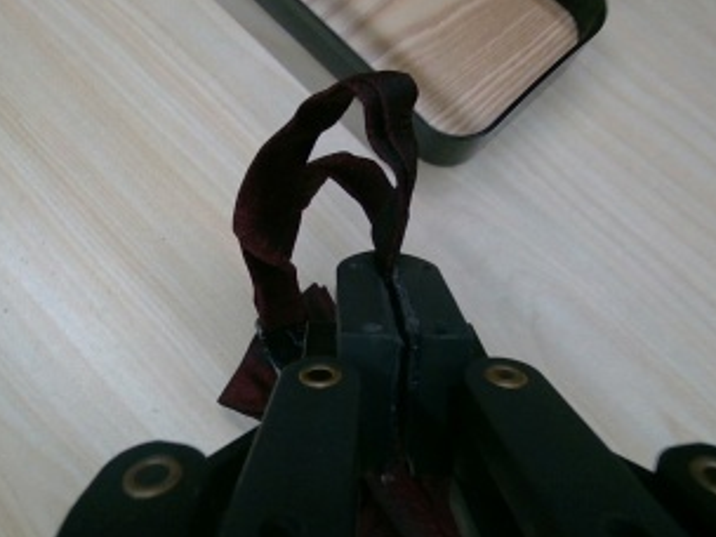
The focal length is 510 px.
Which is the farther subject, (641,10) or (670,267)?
(641,10)

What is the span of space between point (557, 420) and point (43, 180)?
0.755ft

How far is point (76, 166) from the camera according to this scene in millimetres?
219

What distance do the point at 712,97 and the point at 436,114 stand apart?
130 mm

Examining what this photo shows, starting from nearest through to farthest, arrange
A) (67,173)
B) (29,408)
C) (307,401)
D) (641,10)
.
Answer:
(307,401)
(29,408)
(67,173)
(641,10)

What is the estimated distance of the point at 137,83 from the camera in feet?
0.746

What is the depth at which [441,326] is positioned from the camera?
82mm

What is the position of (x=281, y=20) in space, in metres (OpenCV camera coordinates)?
(-0.035, -0.113, 0.230)

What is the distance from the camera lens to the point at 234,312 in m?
0.209

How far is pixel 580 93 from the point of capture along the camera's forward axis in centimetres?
23.6

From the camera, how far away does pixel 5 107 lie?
0.223 metres

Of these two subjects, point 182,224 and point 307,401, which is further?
point 182,224

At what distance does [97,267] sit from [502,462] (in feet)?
0.646

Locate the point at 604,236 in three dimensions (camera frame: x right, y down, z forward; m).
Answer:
(0.105, -0.014, 0.222)

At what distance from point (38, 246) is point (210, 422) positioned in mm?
105

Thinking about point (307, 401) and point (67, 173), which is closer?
point (307, 401)

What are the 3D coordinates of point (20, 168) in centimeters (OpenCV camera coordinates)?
(-14.9, -4.4, 21.8)

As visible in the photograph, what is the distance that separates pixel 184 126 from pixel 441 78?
0.115 metres

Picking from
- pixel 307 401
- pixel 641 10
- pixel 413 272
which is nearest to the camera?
pixel 307 401

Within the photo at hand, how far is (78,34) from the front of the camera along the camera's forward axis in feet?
0.759

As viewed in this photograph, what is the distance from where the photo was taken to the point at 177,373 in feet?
0.666

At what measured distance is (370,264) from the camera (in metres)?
0.112

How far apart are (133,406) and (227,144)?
11.6 centimetres
